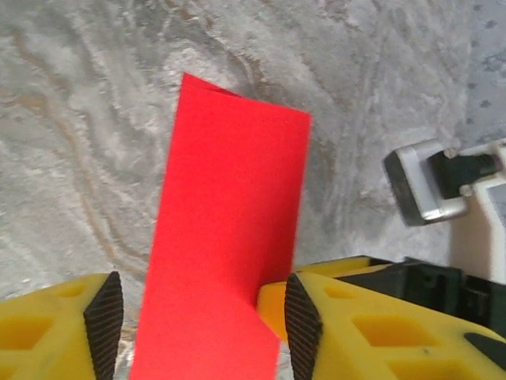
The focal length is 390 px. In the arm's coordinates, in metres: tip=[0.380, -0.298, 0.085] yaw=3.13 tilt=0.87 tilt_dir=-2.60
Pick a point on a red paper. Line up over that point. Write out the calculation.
Red paper: pixel (227, 216)
Spot straight below the gripper: (69, 239)
Offset right in the image ≈ 0.082 m
Offset up in the image ≈ -0.003 m
Image right, in the arm's axes = (cos(yaw), sin(yaw)) = (cos(3.13), sin(3.13)) = (-1.000, 0.012)
Image up, in the arm's axes = (-sin(yaw), cos(yaw)) = (-0.012, -1.000)
Move = offset right × image right + offset up × image up = 0.082 × (-1.000, 0.012) + (-0.003) × (-0.012, -1.000) = (-0.082, 0.004) m
Target = tip + move = (0.380, -0.298) + (-0.082, 0.004) = (0.298, -0.294) m
Distance to move = √((-0.082)² + 0.004²) = 0.082 m
Lined up before moving (within 0.02 m)? 0.082 ≥ 0.02, so no
